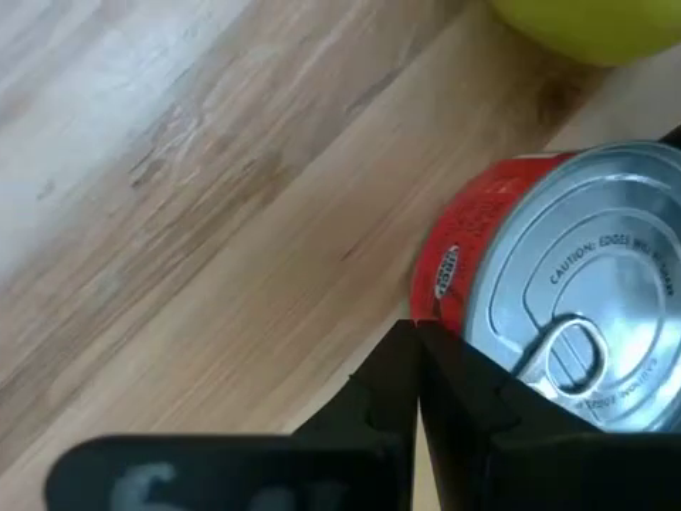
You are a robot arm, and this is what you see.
The image puts the small red tin at pixel 589,307 at a depth of 0.105 metres.
The estimated depth of pixel 281,63 from the camera is 0.109 metres.
Of pixel 572,73 and pixel 36,216, the lower depth value goes to pixel 36,216.
The z-distance from the camera to pixel 563,259 is 0.101 metres.
